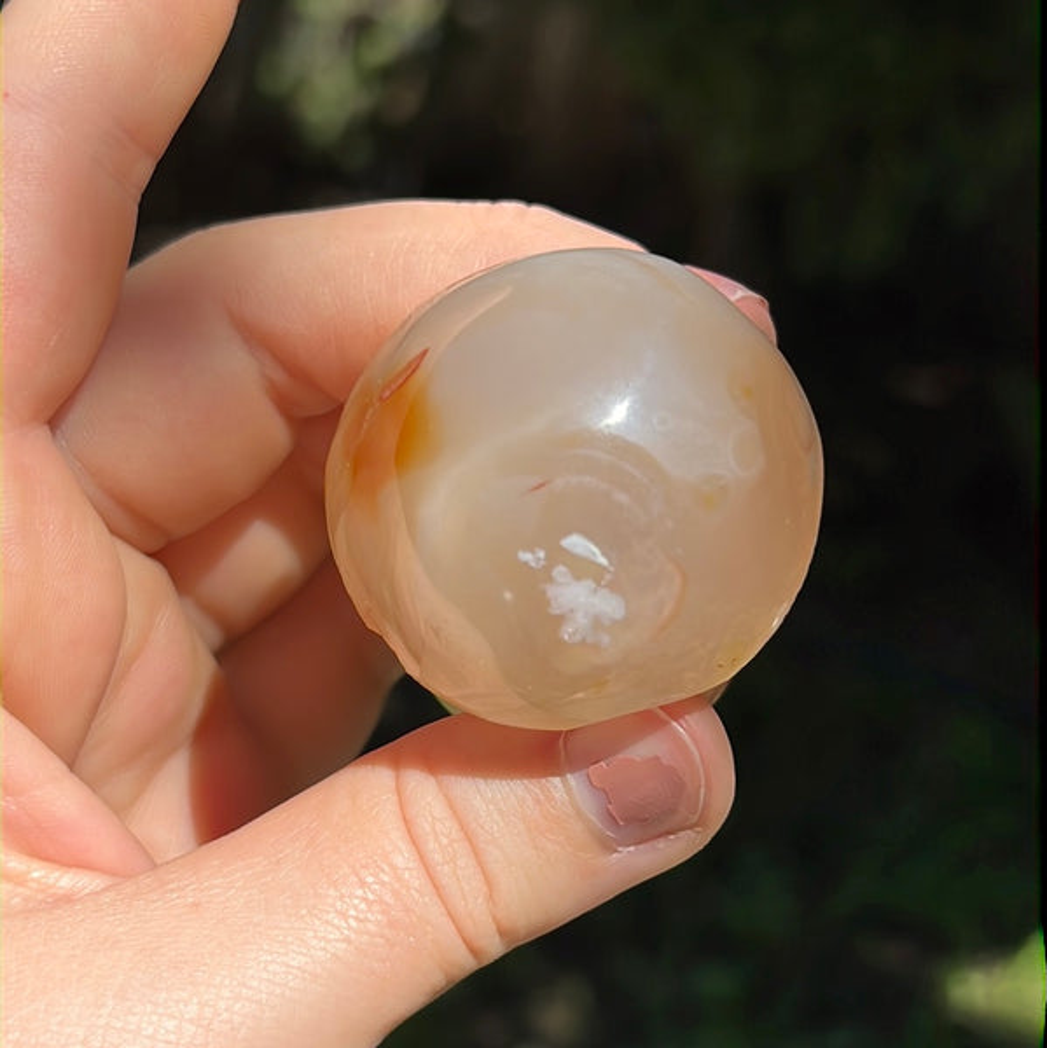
**Question:** i need the depth for the translucent stone @ (575,488)
[millimeters]
**Answer:** The translucent stone @ (575,488) lies at roughly 193 millimetres from the camera.

**Question:** Measure how far pixel (750,549) and the translucent stone @ (575,488) are from each other. [millimeters]
**Answer:** A string stretched from pixel (750,549) to the translucent stone @ (575,488) would measure 18 millimetres.

**Question:** For this image, is pixel (18,163) less than 530 millimetres away from the camera?
**Answer:** yes

**Question:** Need depth of pixel (693,474) from the camera. [millimeters]
**Answer:** Pixel (693,474) appears at a camera distance of 195 millimetres.

**Question:** At what distance from the camera does pixel (750,549) appear, in millimeters?
**Answer:** The distance between the lens and pixel (750,549) is 198 millimetres.

